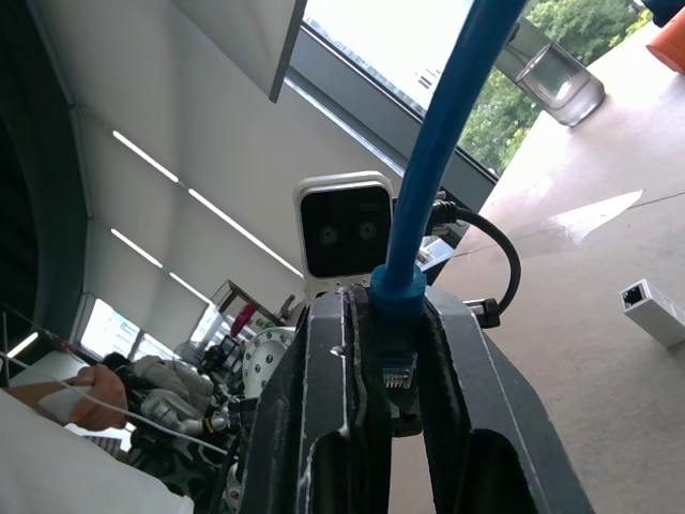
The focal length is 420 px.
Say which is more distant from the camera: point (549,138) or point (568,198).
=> point (549,138)
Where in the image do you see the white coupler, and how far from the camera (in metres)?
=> (653,310), 0.23 metres
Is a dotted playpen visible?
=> No.
